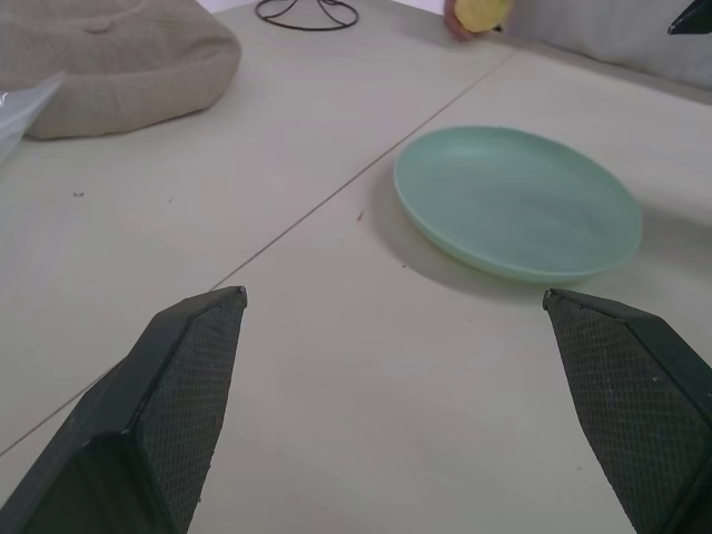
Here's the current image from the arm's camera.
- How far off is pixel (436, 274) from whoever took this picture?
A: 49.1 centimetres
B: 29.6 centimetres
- B
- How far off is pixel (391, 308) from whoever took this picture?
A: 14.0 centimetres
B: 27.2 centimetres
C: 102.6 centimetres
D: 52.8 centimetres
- B
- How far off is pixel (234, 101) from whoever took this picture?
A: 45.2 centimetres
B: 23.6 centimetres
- A
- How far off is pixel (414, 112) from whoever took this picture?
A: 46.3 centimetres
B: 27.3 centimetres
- A
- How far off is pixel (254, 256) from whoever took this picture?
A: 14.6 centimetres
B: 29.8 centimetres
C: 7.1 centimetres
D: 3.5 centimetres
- B
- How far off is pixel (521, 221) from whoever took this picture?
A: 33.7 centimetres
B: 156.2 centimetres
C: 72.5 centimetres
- A
